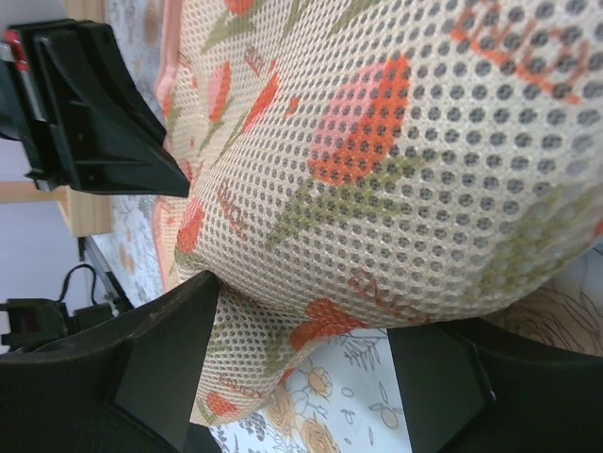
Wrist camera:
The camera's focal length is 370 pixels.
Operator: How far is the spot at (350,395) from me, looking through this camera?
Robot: 0.182m
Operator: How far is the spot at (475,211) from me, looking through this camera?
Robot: 0.070m
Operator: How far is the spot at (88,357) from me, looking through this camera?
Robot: 0.063m
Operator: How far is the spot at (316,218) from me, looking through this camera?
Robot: 0.094m
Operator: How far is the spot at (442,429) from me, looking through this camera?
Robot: 0.086m
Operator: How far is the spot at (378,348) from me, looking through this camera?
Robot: 0.164m
